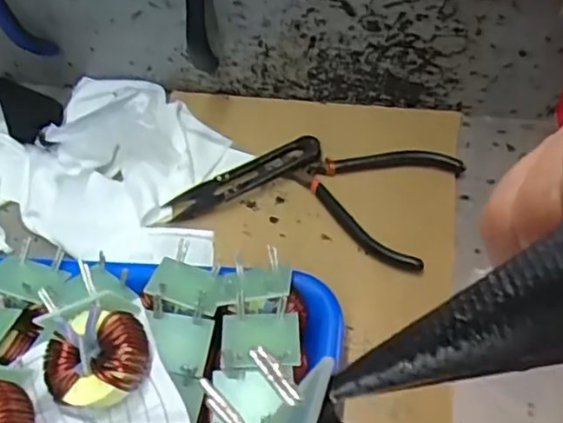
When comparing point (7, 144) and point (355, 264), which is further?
point (7, 144)

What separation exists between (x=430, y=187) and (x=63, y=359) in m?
0.240

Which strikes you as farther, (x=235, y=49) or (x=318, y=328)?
(x=235, y=49)

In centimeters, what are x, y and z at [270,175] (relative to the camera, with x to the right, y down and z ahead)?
(-0.7, -2.2, 40.3)

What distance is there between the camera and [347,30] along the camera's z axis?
15.77 inches

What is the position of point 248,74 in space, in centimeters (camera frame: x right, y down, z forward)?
(-2.2, -9.5, 44.5)

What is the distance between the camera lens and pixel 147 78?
0.466m

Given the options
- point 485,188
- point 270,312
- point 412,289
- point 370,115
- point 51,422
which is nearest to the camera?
point 51,422

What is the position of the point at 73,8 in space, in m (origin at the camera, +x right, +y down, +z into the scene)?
(-0.135, -0.132, 0.424)

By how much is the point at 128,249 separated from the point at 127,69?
0.472 feet

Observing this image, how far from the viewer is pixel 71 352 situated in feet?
0.896

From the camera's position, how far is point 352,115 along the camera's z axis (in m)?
0.453

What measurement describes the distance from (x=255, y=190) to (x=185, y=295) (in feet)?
0.360

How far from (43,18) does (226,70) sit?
0.406 feet

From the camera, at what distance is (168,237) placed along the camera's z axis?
0.392 m

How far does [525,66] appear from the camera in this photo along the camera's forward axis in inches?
15.70

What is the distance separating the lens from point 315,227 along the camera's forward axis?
393mm

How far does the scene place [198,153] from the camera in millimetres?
423

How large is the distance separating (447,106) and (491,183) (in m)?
0.067

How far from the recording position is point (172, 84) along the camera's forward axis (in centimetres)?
46.7

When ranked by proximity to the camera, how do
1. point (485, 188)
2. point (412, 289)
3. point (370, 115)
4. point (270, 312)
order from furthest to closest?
point (370, 115), point (485, 188), point (412, 289), point (270, 312)

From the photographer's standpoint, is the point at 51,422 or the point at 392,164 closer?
the point at 51,422
